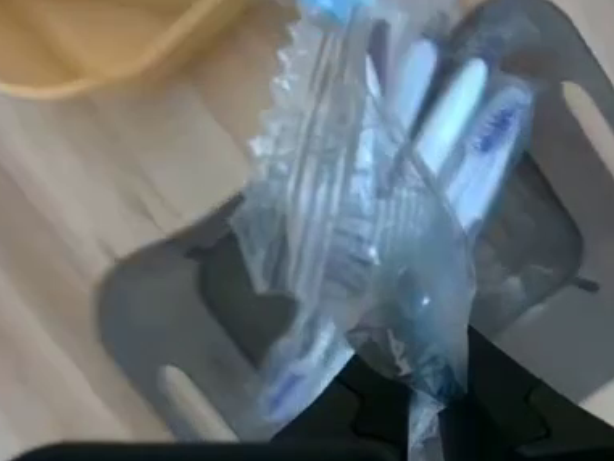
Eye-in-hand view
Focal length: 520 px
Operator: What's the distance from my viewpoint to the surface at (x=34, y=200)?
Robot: Approximately 27.2 cm.
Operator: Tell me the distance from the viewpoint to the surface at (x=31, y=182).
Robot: Approximately 27.1 cm.
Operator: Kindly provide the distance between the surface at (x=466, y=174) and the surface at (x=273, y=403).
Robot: Approximately 13.0 cm.
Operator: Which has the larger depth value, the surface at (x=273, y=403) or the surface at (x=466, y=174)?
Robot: The surface at (x=273, y=403).
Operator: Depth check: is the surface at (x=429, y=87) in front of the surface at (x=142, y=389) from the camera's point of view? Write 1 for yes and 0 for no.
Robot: 1
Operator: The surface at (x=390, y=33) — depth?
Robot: Approximately 18.0 cm.
